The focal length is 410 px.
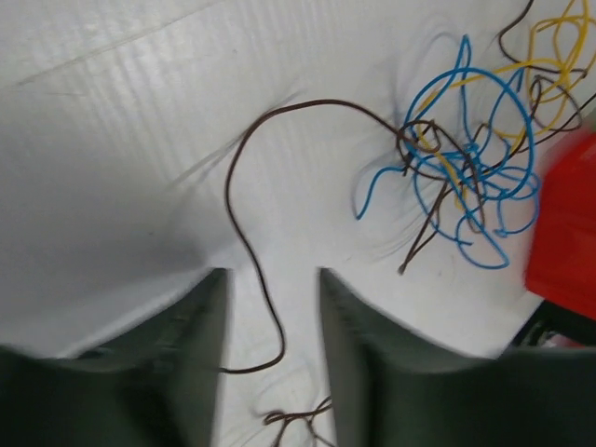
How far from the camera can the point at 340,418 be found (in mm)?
96

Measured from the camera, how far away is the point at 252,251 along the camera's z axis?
172mm

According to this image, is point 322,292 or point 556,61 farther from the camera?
point 556,61

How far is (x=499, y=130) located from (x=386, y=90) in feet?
0.43

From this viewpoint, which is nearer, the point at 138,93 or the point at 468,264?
the point at 138,93

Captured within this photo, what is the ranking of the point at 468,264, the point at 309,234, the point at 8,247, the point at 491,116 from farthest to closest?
the point at 468,264 → the point at 491,116 → the point at 309,234 → the point at 8,247

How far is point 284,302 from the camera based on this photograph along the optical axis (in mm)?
198

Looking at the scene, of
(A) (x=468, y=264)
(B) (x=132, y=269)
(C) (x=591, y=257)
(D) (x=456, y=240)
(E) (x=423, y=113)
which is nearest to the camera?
(B) (x=132, y=269)

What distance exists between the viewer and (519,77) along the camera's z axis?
276 mm

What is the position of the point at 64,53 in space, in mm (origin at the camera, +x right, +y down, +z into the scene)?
(-63, -46, 106)

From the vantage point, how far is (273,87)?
0.502 ft

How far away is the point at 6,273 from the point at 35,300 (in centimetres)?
1.3

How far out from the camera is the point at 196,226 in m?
0.15

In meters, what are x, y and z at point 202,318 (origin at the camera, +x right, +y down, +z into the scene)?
(-0.022, 0.022, 0.094)

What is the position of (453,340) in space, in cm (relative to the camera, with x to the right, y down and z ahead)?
(14.0, 10.5, 36.9)

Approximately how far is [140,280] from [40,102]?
6.7 centimetres

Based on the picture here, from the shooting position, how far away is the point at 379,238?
0.766 ft

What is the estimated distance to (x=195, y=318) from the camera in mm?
92

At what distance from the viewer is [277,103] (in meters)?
0.16

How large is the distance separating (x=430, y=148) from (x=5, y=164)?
0.660 ft

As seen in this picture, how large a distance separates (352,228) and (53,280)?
140 mm

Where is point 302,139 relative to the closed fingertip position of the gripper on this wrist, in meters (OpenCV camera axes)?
(0.011, -0.055, 0.022)

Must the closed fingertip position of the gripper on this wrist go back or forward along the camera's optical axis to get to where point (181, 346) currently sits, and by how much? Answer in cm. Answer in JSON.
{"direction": "back", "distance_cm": 7.3}

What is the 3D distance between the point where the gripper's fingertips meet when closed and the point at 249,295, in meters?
0.04

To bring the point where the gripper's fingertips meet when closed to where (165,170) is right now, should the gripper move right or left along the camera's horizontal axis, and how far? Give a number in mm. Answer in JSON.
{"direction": "left", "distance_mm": 36}

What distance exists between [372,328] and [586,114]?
0.41m

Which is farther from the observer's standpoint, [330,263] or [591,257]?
[591,257]
